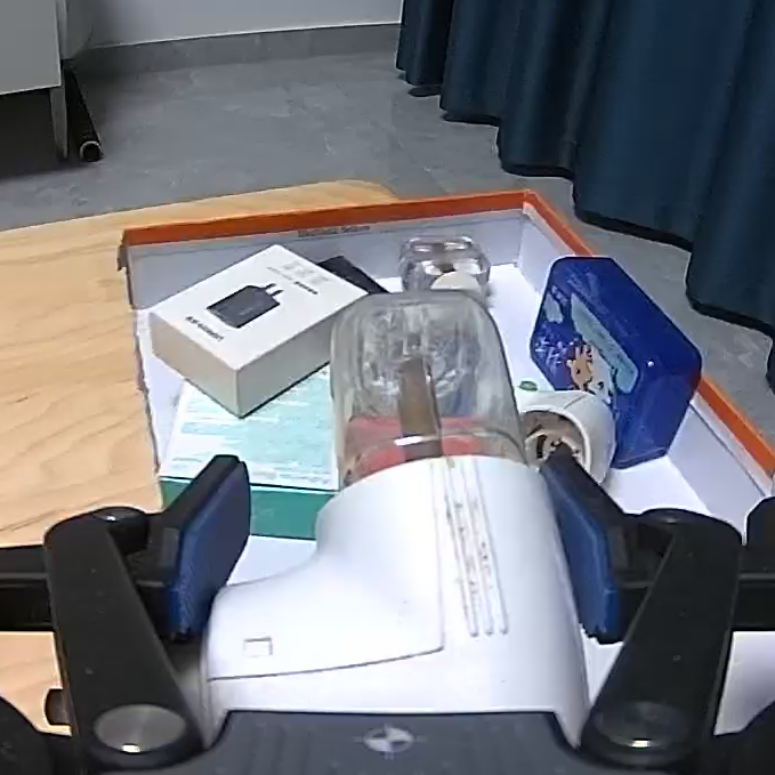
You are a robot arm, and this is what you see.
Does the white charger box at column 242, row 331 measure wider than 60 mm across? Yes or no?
Yes
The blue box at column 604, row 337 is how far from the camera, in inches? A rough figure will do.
13 in
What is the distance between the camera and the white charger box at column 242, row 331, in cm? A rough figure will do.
31 cm
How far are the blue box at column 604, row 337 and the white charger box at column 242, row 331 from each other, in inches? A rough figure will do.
6 in
